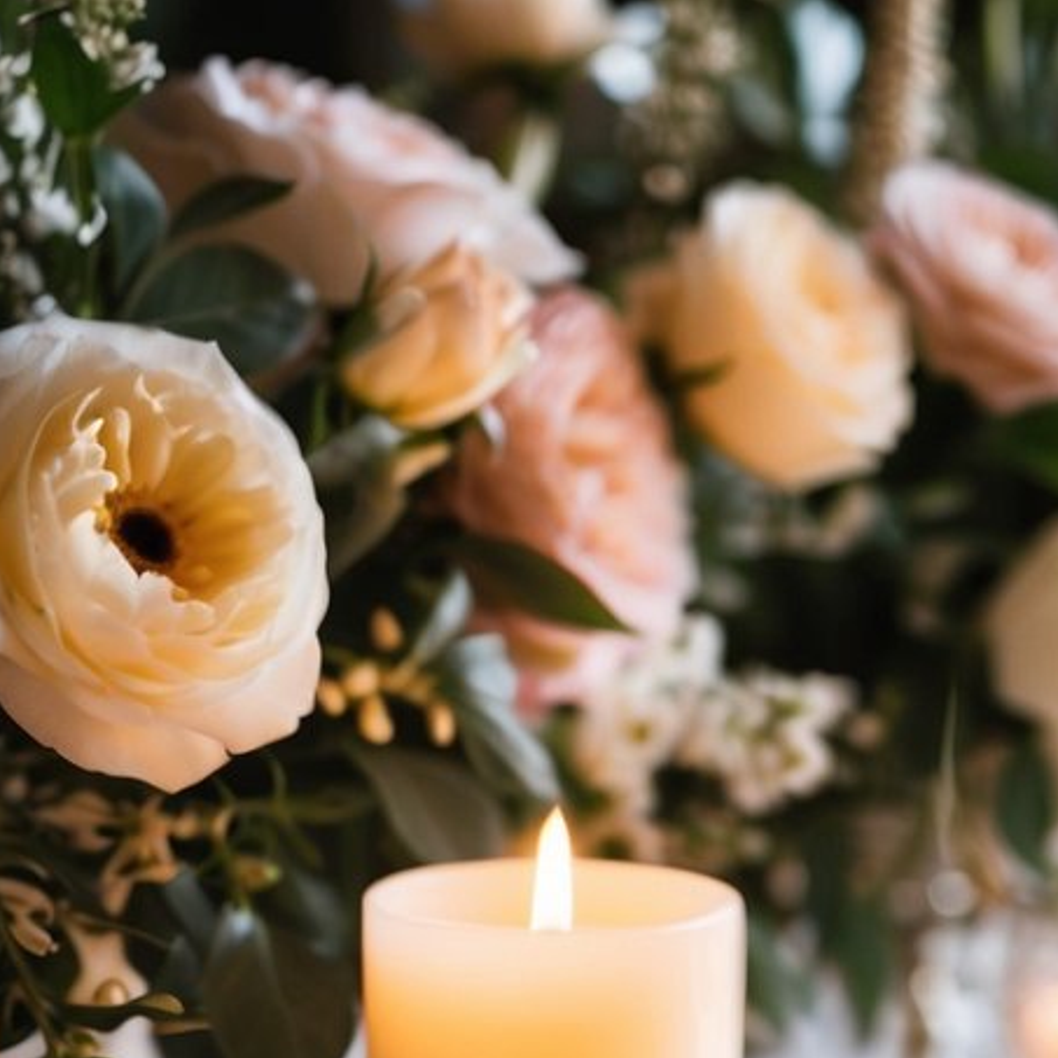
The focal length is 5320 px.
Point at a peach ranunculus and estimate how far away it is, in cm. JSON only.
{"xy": [335, 178], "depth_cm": 109.2}
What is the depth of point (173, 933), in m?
1.08
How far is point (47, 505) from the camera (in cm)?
95.1
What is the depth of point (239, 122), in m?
1.10
